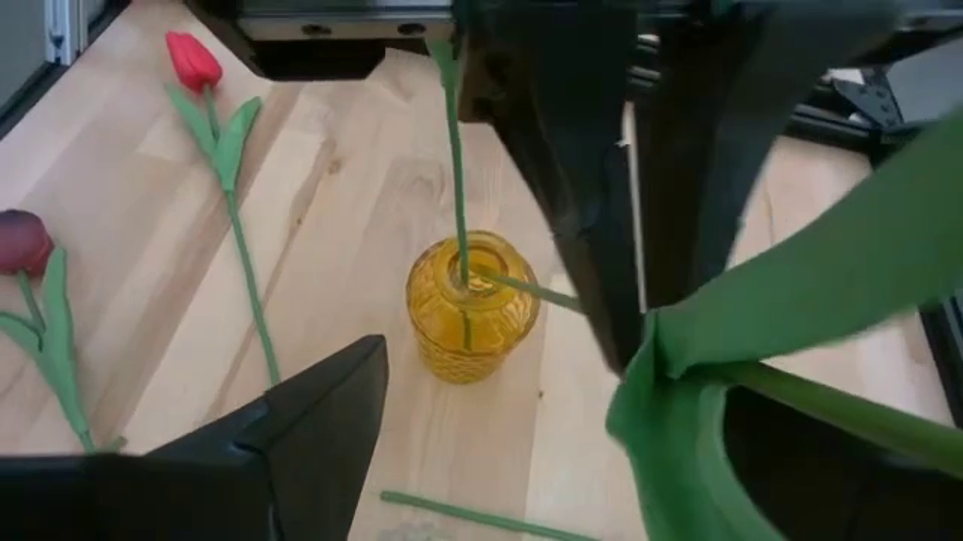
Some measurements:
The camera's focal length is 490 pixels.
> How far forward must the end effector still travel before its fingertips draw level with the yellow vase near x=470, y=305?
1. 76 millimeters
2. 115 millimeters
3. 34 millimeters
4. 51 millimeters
2.
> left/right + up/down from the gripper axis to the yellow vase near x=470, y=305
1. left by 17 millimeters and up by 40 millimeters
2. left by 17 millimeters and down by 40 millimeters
2.
